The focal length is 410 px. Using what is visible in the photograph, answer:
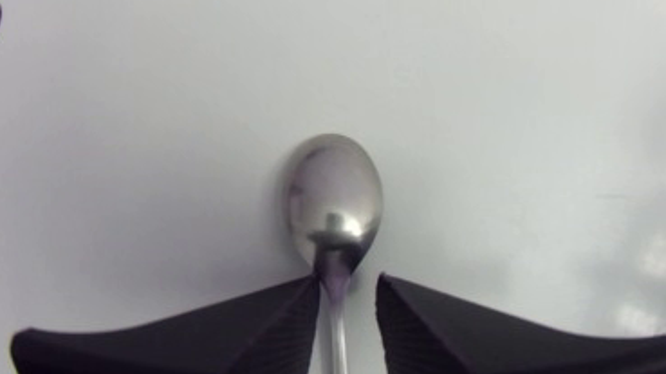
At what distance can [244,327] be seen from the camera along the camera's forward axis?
0.06 meters

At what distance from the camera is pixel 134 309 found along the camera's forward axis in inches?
5.05

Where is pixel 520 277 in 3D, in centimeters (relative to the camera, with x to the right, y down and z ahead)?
(6.0, 2.9, 11.9)

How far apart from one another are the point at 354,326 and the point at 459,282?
0.116ft

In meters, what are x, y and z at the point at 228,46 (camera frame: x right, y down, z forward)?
(-0.035, -0.047, 0.128)

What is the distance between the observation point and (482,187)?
121mm

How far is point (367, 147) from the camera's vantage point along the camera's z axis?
0.12 metres

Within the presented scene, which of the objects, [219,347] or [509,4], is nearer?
[219,347]

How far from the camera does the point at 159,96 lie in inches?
5.07

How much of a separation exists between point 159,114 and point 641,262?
17.9 cm

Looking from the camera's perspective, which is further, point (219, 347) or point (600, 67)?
point (600, 67)

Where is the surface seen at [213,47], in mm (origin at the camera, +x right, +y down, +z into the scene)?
(-40, -46, 128)

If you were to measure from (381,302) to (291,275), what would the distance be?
3.4cm

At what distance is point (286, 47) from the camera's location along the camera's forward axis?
126 mm

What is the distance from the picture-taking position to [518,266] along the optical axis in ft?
0.39

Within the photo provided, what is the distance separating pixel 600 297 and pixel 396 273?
7.5cm

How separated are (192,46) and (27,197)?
92 millimetres

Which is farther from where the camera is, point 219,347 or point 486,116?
point 486,116

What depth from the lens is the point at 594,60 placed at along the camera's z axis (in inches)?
4.67

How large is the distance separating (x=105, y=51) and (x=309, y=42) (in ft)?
0.26

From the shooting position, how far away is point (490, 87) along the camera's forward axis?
0.12 m
